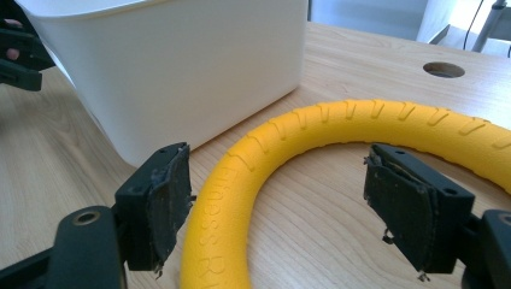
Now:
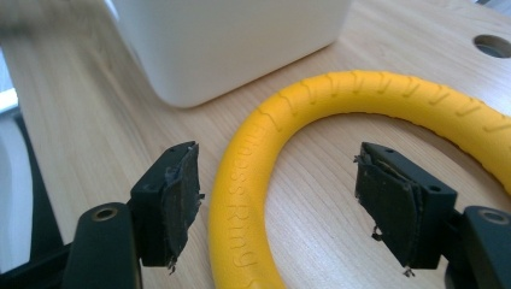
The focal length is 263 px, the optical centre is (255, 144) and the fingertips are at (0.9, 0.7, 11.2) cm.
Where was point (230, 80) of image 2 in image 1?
[198, 133]
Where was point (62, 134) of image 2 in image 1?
[15, 219]
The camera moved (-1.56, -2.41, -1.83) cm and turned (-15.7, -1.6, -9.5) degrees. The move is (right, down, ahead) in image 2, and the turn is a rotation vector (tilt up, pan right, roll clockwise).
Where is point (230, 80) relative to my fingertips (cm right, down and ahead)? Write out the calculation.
Same point in image 1: (198, 133)
Lens distortion: small
With the camera's turn undone = (198, 133) rotated by (15.7, 1.6, 9.5) degrees = (212, 49)
Shift in y = 49 - 80 = -31 px
Pixels from centre = 49 - 144 = -95 px
Depth = (focal length · move down - pixels from centre · move ahead) / shift = (263 · (-2.41) - (-95) · (-1.83)) / (-31) = (-633.83 - 173.85) / (-31) = -807.68 / (-31) = 26.1 cm
Right of the camera = (x - centre x) · depth / focal length = (230 - 255) · 26.1 / 263 = -2.5 cm
Down from the camera = (y - centre y) · depth / focal length = (80 - 144) · 26.1 / 263 = -6.4 cm
From the fingertips = (right, down, depth) - fingertips = (-2.5, -6.4, 26.1) - (0.9, 0.7, 11.2) = (-3.4, -7.1, 14.9) cm
Would the fingertips close on that exact spot? no
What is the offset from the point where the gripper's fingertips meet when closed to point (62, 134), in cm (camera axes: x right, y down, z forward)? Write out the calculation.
Same point in image 1: (15, 219)
Lens distortion: small
With the camera's turn undone = (15, 219) rotated by (15.7, 1.6, 9.5) degrees = (30, 107)
Shift in x = 30 - 62 = -32 px
Pixels from centre = 30 - 255 = -225 px
Depth = (focal length · move right - pixels from centre · move ahead) / shift = (263 · (-1.56) - (-225) · (-1.83)) / (-32) = (-410.28 - 411.75) / (-32) = -822.03 / (-32) = 25.7 cm
Right of the camera ≈ -19.1 cm
Down from the camera ≈ -1.0 cm
From the fingertips = (right, down, depth) - fingertips = (-19.1, -1.0, 25.7) - (0.9, 0.7, 11.2) = (-20.0, -1.7, 14.5) cm
Would the fingertips close on that exact spot? no
